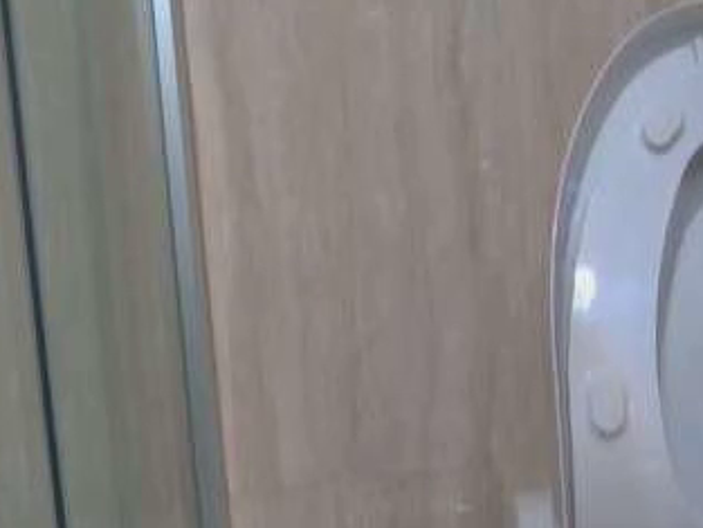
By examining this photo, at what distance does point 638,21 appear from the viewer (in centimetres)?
95.2

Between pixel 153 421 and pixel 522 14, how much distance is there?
601 millimetres

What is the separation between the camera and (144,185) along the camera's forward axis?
902 millimetres

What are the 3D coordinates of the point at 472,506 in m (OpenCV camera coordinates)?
(0.158, 0.240, 0.942)

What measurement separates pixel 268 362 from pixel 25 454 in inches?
17.33

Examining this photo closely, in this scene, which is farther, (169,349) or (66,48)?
(169,349)

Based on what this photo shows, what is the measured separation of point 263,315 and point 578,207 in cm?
43.9

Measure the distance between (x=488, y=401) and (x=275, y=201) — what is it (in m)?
0.341

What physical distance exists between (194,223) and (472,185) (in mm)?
363

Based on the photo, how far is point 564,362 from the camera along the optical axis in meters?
0.624

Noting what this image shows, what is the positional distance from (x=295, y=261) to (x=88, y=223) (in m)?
0.298

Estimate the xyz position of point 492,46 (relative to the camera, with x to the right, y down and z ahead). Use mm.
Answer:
(183, -212, 962)

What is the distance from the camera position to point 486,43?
3.158 ft

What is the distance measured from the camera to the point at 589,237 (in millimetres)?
671

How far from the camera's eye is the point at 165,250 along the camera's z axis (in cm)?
92.7

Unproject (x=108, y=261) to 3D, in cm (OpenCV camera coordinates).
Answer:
(-25.3, 0.0, 78.0)

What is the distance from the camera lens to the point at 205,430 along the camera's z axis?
95.6 cm

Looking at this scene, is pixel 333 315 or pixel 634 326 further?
pixel 333 315

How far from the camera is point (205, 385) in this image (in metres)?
0.959

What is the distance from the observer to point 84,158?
0.746 metres

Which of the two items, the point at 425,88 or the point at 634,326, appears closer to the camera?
the point at 634,326
